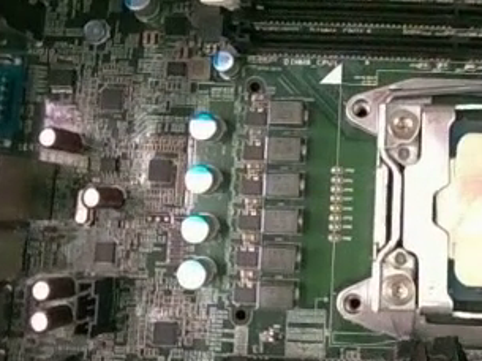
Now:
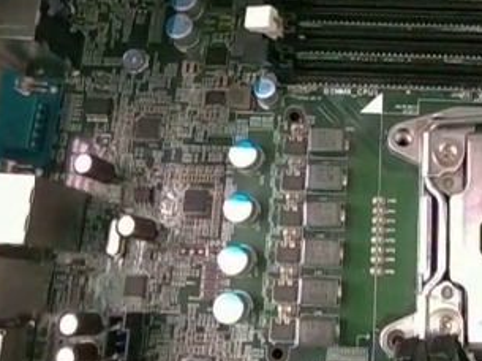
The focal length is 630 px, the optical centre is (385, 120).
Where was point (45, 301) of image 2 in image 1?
[20, 266]
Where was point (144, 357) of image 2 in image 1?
[115, 318]
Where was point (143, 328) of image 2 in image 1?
[113, 291]
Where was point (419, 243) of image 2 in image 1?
[375, 211]
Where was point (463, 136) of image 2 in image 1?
[419, 109]
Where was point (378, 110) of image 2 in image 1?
[337, 80]
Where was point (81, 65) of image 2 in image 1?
[43, 36]
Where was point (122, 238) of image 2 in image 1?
[89, 208]
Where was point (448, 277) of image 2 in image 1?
[401, 245]
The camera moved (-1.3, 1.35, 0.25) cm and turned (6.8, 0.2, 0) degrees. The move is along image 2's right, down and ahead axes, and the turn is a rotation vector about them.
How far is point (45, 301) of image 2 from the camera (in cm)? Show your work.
In image 1: (20, 266)
Lens distortion: too large to triangulate
Depth by eye ≈ 17.0 cm
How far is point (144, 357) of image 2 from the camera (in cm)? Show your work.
In image 1: (115, 318)
Lens distortion: small
Without the rotation = (115, 318) rotated by (-6.8, -0.2, 0) degrees = (100, 404)
Shift in y = 404 - 357 = 47 px
Pixels from centre = 404 - 120 = 284 px
Depth = (focal length × move down - pixels from centre × move ahead) / shift = (630 × 1.35 - 284 × 0.25) / 47 = (850.5 - 71) / 47 = 779.5 / 47 = 16.6 cm
